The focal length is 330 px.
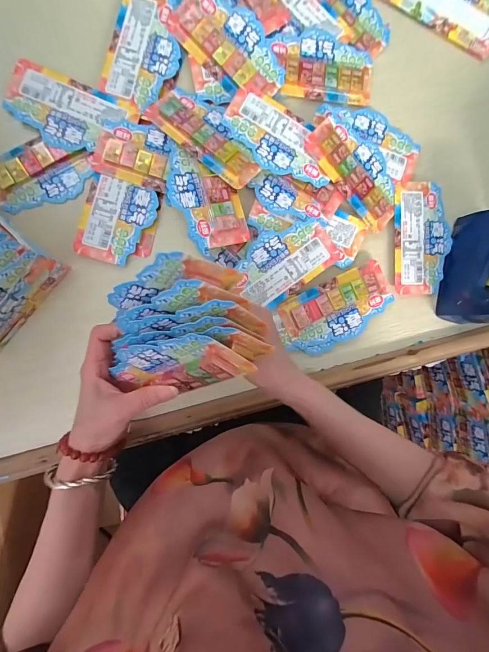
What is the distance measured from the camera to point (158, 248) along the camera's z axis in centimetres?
40.7

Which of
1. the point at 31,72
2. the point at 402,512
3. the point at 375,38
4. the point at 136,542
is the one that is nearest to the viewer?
the point at 136,542

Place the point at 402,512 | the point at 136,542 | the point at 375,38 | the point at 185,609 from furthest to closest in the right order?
the point at 375,38 → the point at 402,512 → the point at 136,542 → the point at 185,609

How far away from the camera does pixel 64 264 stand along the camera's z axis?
38.8 cm

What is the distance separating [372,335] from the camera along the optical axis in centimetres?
43.5

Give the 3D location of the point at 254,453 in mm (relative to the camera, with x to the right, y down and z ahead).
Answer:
(8, 110, 284)

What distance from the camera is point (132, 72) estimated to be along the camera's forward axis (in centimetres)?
38.8

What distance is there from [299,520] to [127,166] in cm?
39.7

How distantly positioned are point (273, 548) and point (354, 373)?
0.261 m

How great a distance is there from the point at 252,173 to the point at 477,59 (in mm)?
358

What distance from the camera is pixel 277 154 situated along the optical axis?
39.4 centimetres

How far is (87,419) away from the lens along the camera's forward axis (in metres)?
0.300

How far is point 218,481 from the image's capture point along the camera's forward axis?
28.2 cm

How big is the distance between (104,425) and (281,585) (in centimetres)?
19.1

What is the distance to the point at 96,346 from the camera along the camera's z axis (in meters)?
0.296

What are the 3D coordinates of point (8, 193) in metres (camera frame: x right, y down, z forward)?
(-0.275, -0.155, 0.383)

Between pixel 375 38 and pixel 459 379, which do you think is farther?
pixel 459 379

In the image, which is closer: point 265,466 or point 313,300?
point 265,466

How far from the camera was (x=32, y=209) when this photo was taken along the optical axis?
386 mm

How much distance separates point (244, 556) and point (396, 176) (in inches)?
17.74

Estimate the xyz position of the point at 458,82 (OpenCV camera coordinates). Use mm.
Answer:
(296, -336, 455)

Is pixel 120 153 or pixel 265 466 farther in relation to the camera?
pixel 120 153

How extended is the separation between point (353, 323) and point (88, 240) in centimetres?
33.9
